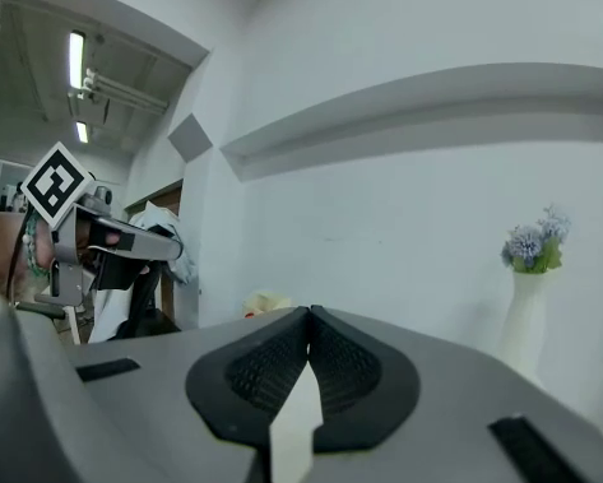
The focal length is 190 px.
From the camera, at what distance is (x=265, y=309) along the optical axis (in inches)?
22.52

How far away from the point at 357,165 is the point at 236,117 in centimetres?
65.5

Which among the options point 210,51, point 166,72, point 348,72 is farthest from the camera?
point 166,72

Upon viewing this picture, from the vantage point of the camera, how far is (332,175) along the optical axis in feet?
2.210

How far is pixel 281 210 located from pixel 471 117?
780 mm

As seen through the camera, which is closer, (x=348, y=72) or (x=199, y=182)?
(x=348, y=72)

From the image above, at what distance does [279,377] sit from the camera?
8.8 centimetres

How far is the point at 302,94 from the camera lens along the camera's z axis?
21.96 inches

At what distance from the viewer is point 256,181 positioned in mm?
932

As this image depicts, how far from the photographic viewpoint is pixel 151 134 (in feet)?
8.270

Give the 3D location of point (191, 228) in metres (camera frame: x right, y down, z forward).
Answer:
(-0.583, -0.055, 0.956)

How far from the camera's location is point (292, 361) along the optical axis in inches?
3.80

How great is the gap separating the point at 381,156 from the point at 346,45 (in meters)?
0.424

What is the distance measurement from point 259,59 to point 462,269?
1277 mm

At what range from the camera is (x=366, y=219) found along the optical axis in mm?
598

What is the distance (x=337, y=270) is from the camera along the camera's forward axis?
0.661 m

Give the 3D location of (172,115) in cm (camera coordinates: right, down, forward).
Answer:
(-164.8, -150.1, 184.5)

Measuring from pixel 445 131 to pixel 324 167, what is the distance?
440mm

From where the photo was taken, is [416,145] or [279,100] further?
[279,100]

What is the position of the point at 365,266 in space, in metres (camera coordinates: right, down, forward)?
(0.203, 0.085, 0.600)

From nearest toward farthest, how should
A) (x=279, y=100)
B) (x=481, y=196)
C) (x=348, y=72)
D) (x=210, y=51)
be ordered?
(x=481, y=196) → (x=348, y=72) → (x=279, y=100) → (x=210, y=51)

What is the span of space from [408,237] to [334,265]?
26.5 cm

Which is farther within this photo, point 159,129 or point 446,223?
point 159,129
